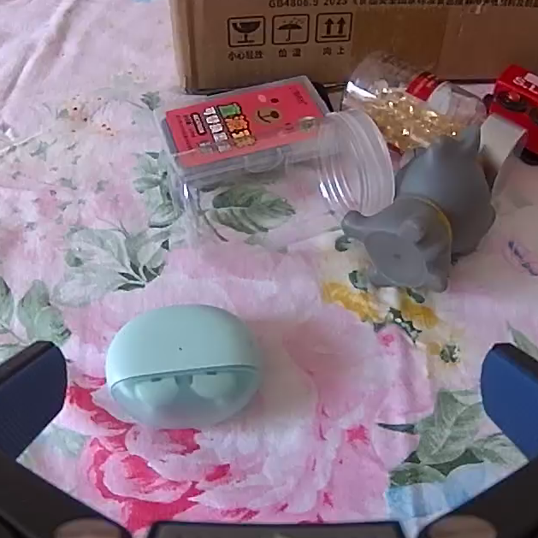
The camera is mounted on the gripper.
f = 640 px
Question: From the mint earbud case at (182, 363), is the red card box at (245, 128) down or up in the frame?
Answer: up

Question: Taking the red card box at (245, 128) as reference, does the open cardboard box at (369, 26) lie to the right or left of it in the picture?
Answer: right

Question: Is the open cardboard box at (369, 26) a place that the mint earbud case at (182, 363) reaches by moving closer to the camera or farther from the camera?
Answer: farther

